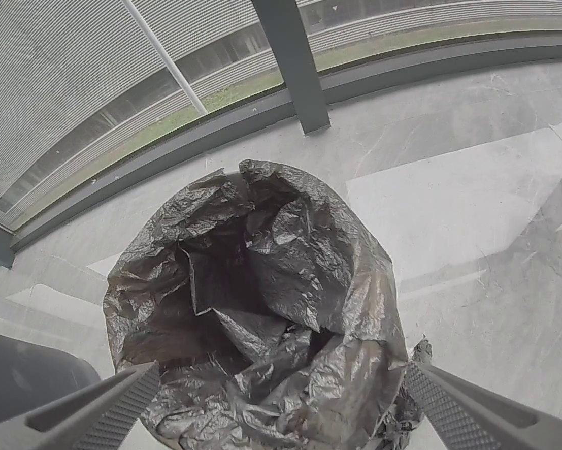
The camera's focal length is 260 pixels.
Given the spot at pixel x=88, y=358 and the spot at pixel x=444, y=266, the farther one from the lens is the spot at pixel x=88, y=358.
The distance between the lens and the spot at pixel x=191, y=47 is 0.519 metres.
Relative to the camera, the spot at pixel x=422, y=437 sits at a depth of 0.252 metres.
